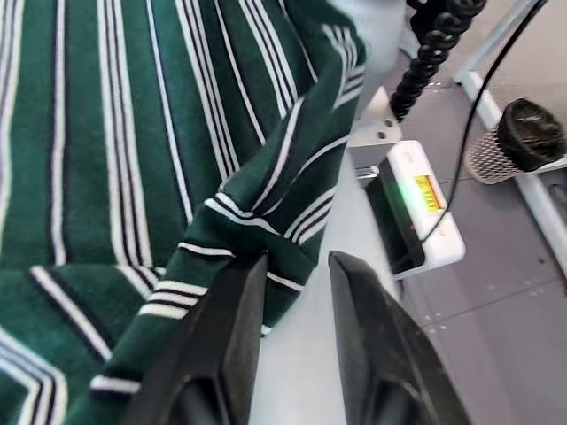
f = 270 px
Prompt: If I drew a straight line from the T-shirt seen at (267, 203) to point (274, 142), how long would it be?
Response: 2.2 cm

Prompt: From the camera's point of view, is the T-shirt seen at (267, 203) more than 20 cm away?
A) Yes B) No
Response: B) No

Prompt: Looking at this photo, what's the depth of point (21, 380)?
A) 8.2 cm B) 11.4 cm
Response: A) 8.2 cm

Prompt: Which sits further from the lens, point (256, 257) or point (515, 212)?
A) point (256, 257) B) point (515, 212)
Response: B) point (515, 212)

